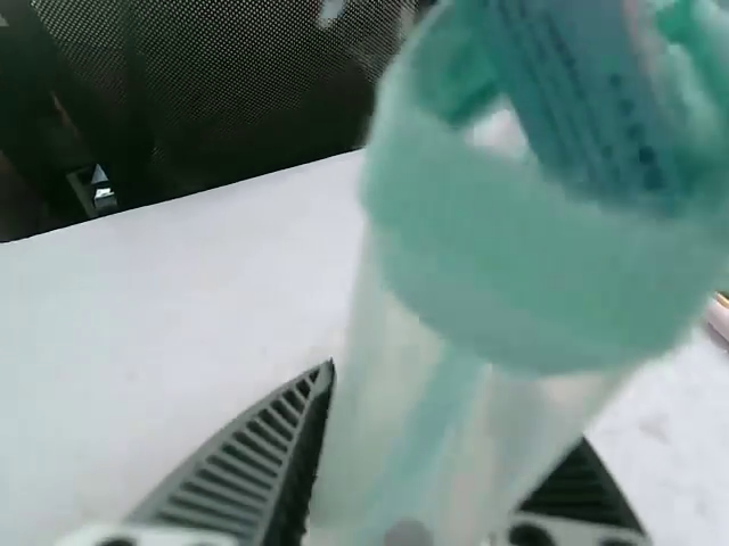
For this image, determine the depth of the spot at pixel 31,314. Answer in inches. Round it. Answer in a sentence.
Seen from the camera, the spot at pixel 31,314 lies at a depth of 14 inches.

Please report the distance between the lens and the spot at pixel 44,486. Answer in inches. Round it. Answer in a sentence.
From where the picture was taken, the spot at pixel 44,486 is about 10 inches away.

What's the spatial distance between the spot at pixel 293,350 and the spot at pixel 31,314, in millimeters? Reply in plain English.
Straight-line distance, the spot at pixel 293,350 to the spot at pixel 31,314: 189 millimeters.

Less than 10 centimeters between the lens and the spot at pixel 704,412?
nope

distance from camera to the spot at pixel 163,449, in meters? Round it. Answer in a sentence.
In this image, the depth of the spot at pixel 163,449 is roughly 0.26 meters.

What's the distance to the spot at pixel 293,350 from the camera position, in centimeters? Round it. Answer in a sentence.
The spot at pixel 293,350 appears at a camera distance of 31 centimeters.

